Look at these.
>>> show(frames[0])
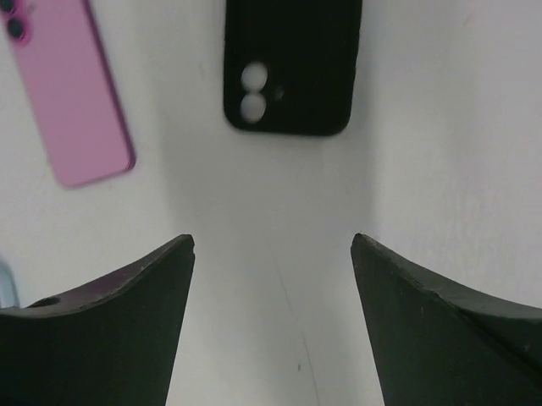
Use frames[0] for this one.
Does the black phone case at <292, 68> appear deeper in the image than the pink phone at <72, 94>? No.
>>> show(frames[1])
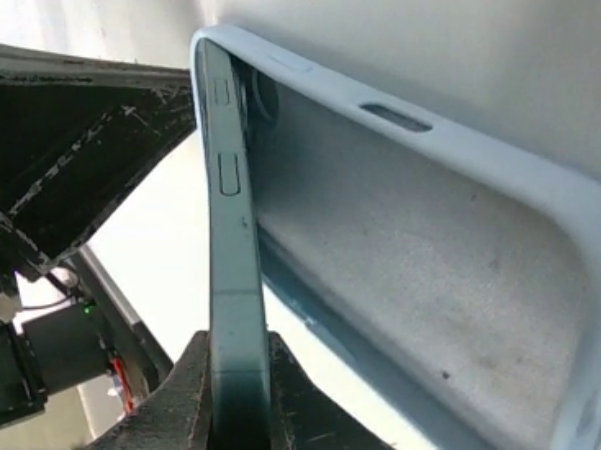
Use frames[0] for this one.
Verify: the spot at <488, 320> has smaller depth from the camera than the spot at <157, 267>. Yes.
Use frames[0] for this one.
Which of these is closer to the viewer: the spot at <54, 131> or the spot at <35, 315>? The spot at <35, 315>.
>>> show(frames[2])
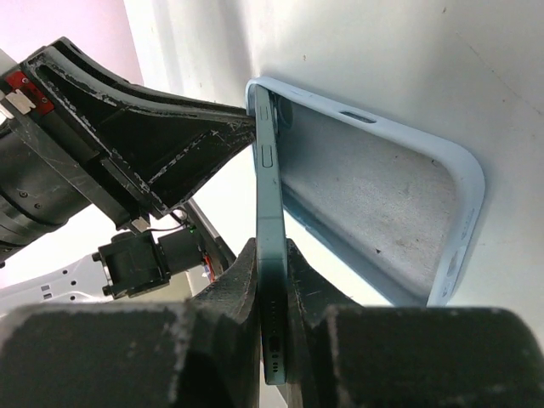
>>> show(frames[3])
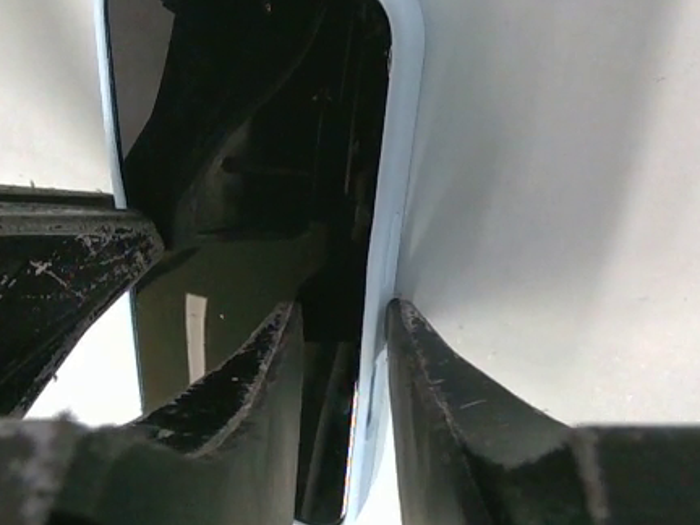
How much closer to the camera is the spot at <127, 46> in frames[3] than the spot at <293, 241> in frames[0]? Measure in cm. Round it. 8 centimeters.
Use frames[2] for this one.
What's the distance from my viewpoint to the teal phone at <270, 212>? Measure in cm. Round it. Approx. 12 centimeters.
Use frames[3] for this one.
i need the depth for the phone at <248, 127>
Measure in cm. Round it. Approx. 14 centimeters.
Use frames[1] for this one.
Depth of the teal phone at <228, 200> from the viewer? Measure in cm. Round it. Approx. 14 centimeters.
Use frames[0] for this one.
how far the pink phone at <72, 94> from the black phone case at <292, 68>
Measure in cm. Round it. Approx. 17 centimeters.
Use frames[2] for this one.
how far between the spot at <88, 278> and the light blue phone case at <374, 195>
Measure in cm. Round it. Approx. 41 centimeters.
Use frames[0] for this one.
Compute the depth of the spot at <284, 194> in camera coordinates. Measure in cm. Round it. Approx. 22 centimeters.
